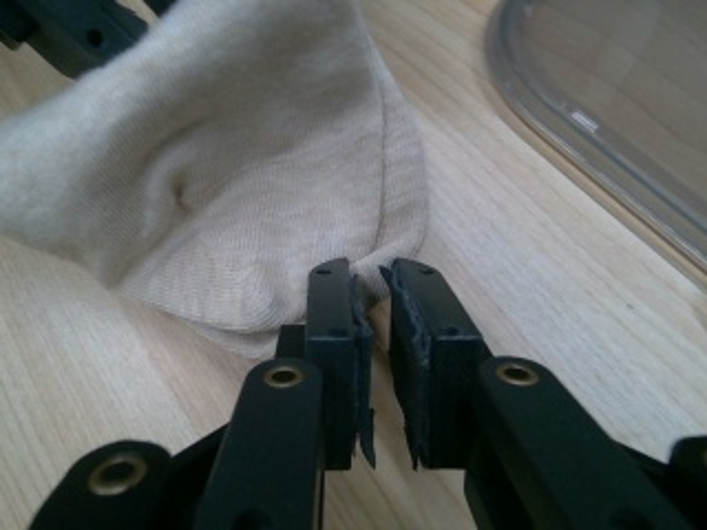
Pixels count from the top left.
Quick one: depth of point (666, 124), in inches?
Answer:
Looks like 5.3 in.
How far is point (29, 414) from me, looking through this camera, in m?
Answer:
0.112 m.
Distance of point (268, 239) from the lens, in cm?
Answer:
Close to 9.7 cm.
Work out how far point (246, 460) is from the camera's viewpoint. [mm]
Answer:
Somewhere near 48 mm.
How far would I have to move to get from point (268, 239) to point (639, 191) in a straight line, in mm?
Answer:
Estimated: 98 mm.
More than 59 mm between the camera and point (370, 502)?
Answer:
yep
